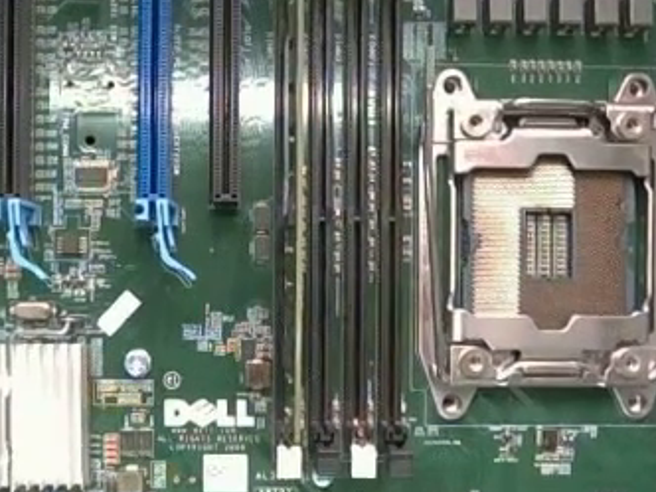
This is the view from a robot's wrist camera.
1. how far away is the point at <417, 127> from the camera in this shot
Around 239 millimeters.
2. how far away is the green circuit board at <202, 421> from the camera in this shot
Around 222 millimeters.
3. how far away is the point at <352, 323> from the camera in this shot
Around 229 millimeters.
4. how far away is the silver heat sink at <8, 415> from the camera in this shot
Around 209 millimeters.
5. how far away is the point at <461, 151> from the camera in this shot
Around 236 millimeters.
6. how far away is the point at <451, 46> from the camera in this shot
Around 243 millimeters.
